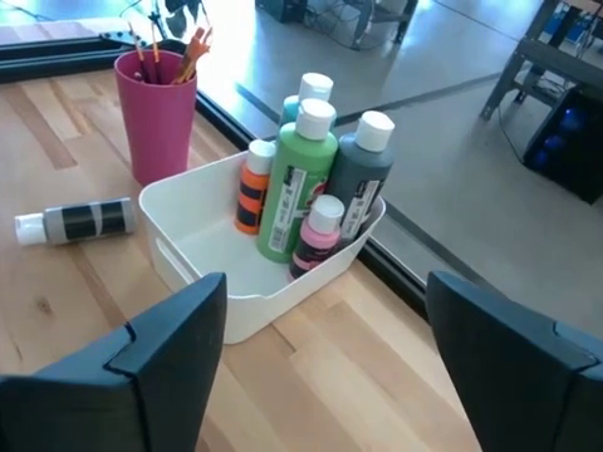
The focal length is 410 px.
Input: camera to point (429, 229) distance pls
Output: 1857 millimetres.
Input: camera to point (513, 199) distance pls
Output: 2167 millimetres.
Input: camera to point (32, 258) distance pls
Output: 360 millimetres.
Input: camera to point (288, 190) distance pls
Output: 346 millimetres.
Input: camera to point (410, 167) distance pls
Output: 2188 millimetres.
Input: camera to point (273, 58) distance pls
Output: 2806 millimetres.
